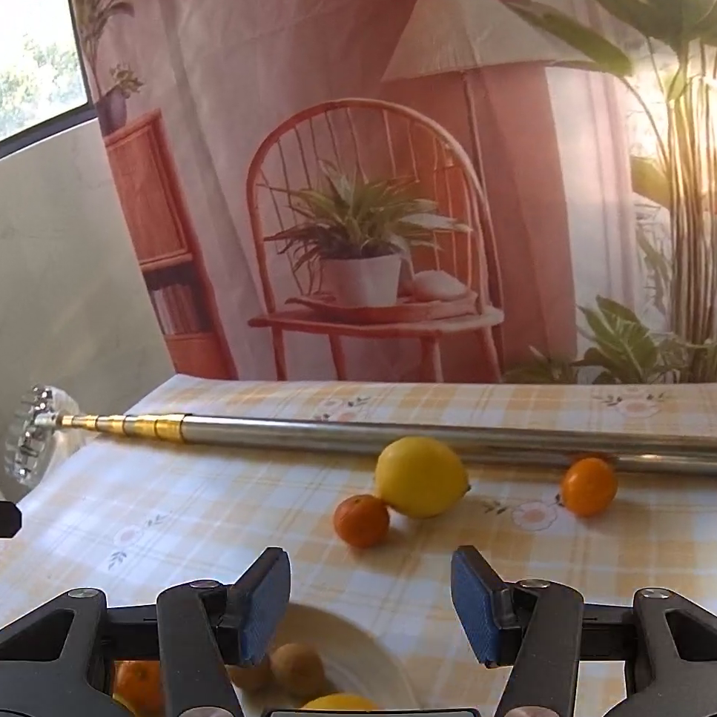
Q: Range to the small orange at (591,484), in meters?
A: It's roughly 0.340 m from the lens.
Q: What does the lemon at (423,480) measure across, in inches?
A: Approximately 2.3 in.
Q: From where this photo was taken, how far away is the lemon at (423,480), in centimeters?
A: Around 36.5 cm.
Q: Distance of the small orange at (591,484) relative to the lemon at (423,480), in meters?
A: ~0.111 m
